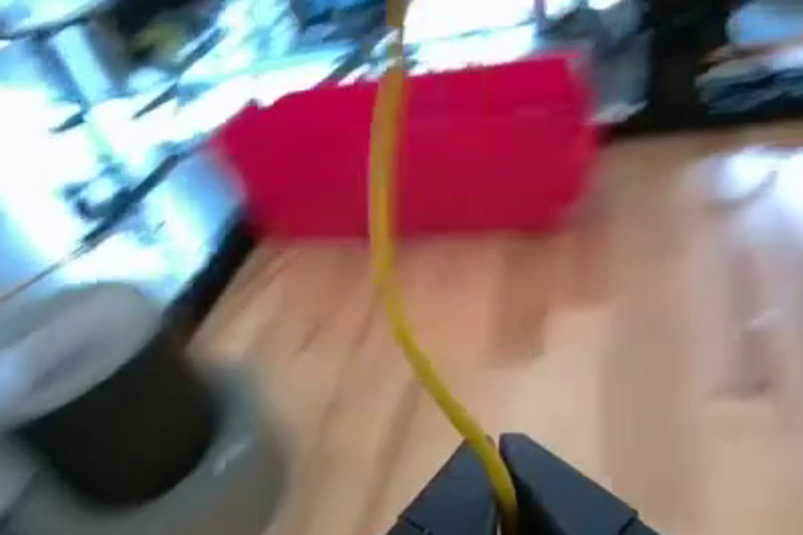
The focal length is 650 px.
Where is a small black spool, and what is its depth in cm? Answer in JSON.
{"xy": [93, 393], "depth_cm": 28.3}
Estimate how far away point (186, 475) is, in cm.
33.2
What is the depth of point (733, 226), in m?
0.463
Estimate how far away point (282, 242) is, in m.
0.593
